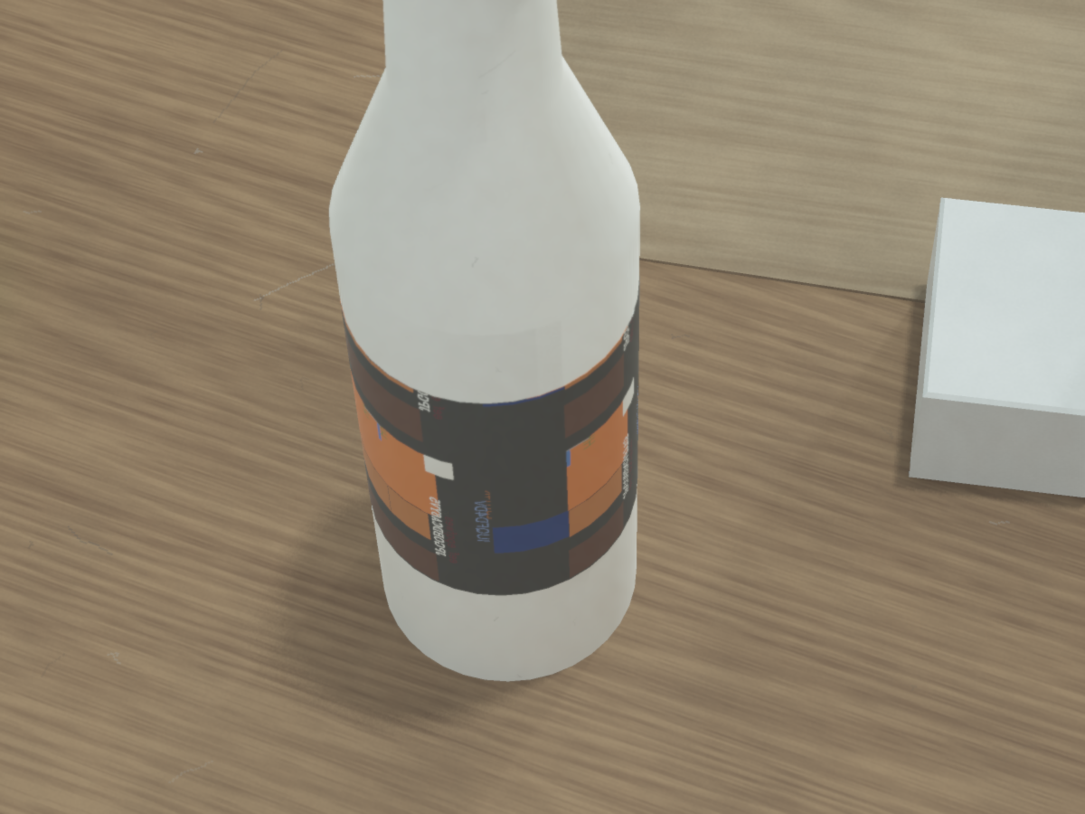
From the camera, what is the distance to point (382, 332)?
1.632 ft

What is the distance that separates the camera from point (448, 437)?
517 millimetres

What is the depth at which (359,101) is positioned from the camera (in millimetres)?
698

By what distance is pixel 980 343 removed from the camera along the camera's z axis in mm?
604

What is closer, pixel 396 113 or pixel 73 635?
pixel 396 113

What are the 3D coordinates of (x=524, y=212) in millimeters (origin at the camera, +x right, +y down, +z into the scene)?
(-3, -35, 472)

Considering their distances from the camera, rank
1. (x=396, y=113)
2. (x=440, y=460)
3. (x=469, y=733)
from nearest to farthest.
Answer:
(x=396, y=113)
(x=440, y=460)
(x=469, y=733)

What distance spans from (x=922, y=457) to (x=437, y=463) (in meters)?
0.144

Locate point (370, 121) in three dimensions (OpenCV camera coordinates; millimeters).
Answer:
(-32, -52, 478)

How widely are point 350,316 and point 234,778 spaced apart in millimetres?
133

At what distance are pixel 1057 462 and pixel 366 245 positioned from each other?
0.665 feet

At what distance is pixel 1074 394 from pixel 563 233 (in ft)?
0.554

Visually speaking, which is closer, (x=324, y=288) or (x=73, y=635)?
(x=73, y=635)

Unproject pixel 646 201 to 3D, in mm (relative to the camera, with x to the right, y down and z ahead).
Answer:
(27, -53, 676)

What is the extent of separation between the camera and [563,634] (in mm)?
588

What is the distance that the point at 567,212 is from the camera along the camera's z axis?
1.565 feet

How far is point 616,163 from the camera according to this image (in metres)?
0.491

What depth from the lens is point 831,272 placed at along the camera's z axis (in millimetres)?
662

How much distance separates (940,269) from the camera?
61.6 cm

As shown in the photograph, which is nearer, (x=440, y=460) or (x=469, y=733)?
(x=440, y=460)

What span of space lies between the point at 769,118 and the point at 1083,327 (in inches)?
4.78

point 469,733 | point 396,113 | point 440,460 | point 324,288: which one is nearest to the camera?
point 396,113

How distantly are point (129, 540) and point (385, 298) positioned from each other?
0.529 feet
